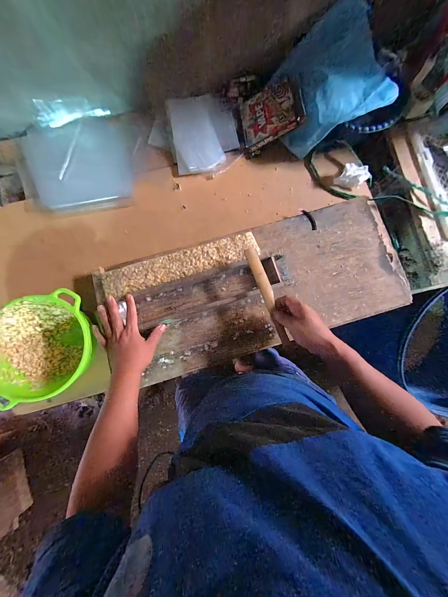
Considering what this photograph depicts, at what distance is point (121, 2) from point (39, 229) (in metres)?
0.51

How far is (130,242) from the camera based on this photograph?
60.6cm

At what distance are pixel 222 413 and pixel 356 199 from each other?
0.60 metres

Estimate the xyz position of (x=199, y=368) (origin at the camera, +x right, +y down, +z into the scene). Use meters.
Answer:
(-0.058, 0.167, 0.529)

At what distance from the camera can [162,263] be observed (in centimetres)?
52.0

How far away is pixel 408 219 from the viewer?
2.000 ft

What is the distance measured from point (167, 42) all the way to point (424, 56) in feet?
1.98

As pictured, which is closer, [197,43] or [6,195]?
[197,43]

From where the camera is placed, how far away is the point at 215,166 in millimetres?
608

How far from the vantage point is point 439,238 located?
59.0cm

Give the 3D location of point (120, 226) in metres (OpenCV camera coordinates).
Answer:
(-0.278, -0.193, 0.600)

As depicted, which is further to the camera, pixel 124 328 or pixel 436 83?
pixel 436 83

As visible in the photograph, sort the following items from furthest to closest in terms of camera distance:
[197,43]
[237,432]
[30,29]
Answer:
[197,43] > [30,29] > [237,432]

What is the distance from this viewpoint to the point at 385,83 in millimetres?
507

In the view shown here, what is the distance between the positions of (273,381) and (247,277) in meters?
0.26

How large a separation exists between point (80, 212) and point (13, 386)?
437 mm

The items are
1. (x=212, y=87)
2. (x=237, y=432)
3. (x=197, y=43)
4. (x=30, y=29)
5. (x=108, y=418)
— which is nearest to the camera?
(x=237, y=432)

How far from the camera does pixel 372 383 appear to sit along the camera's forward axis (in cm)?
37.4

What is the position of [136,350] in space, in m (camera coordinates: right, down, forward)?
(-0.182, 0.109, 0.464)

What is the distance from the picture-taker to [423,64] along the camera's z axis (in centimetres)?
53.8

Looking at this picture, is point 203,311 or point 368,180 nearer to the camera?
point 203,311

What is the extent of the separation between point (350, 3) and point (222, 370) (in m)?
0.86

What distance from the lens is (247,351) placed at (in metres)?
0.54
